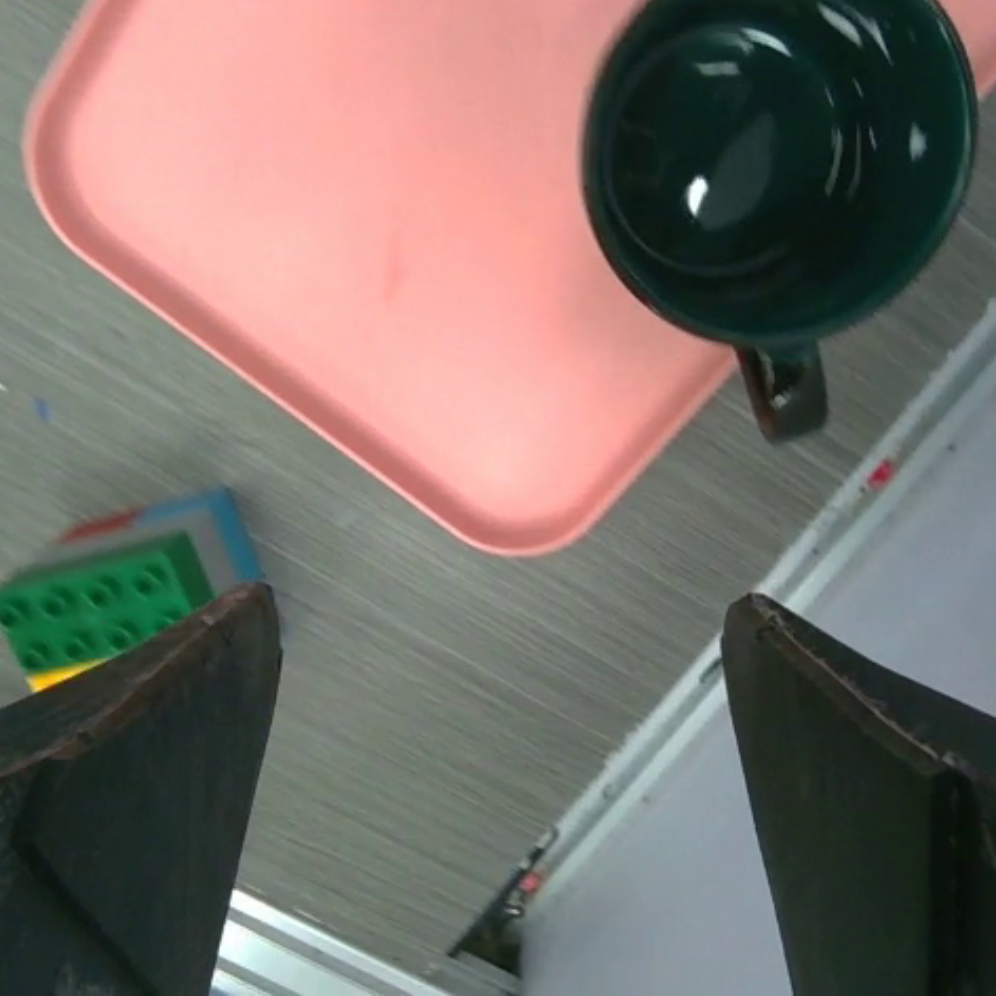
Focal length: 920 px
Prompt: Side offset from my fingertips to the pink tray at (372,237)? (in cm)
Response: The lateral offset of the pink tray at (372,237) from the gripper fingertips is 4.3 centimetres left.

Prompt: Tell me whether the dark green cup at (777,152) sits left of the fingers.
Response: Nope.

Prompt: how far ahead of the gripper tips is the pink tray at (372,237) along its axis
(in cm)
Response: Moving straight along its axis, the tool tip reaches the level of the pink tray at (372,237) after 17.6 centimetres.

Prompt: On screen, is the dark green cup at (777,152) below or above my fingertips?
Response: In the picture, the dark green cup at (777,152) is above the fingertips.

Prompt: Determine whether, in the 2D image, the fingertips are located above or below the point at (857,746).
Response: The fingertips appear above the point at (857,746) in the 2D image.

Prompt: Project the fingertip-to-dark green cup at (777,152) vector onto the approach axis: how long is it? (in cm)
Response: Ignoring sideways offset, the dark green cup at (777,152) is ahead of the fingertips along the tool axis by 15.7 centimetres.

